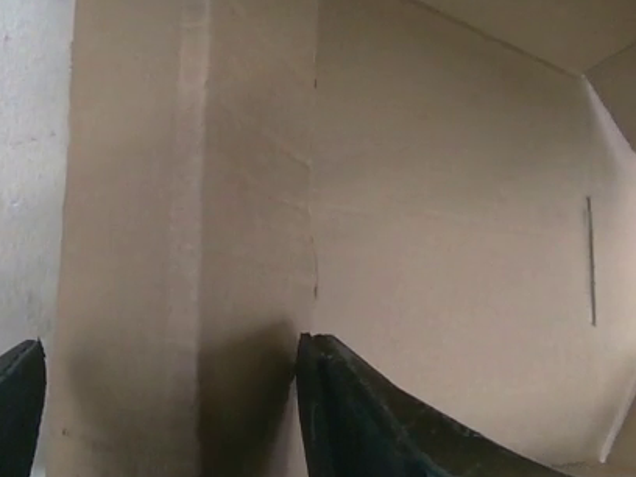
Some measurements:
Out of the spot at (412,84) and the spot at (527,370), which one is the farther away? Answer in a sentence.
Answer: That would be the spot at (527,370).
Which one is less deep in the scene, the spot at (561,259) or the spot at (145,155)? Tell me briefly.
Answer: Going with the spot at (145,155).
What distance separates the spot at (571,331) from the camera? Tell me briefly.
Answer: Approximately 0.317 m.
